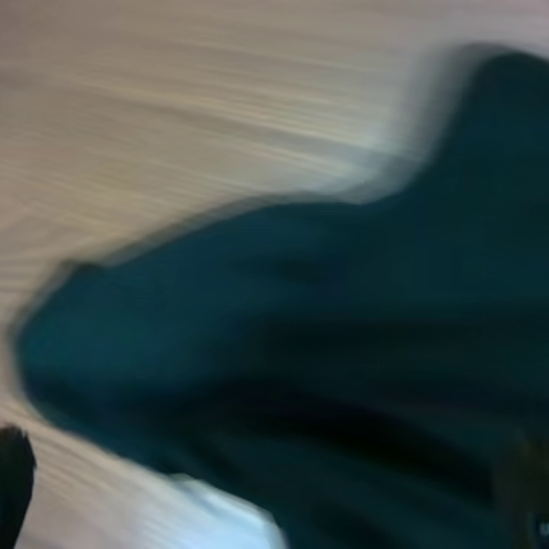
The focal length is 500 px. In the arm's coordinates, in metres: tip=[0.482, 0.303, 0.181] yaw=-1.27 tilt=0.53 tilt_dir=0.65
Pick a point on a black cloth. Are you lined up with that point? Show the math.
Black cloth: at (313, 357)
Going straight down, the gripper lands at: (331, 357)
Offset right in the picture ≈ -0.009 m
Offset up in the picture ≈ 0.000 m
Picture right, in the arm's axes = (cos(yaw), sin(yaw)) = (cos(-1.27), sin(-1.27)) = (0.296, -0.955)
Picture up, in the arm's axes = (-sin(yaw), cos(yaw)) = (0.955, 0.296)
Move = offset right × picture right + offset up × picture up = -0.009 × (0.296, -0.955) + 0.000 × (0.955, 0.296) = (-0.003, 0.009) m
Goal = tip + move = (0.482, 0.303) + (-0.003, 0.009) = (0.479, 0.312) m
Distance to move = √((-0.003)² + 0.009²) = 0.009 m
Lined up (within 0.02 m)? 0.009 < 0.02, so yes
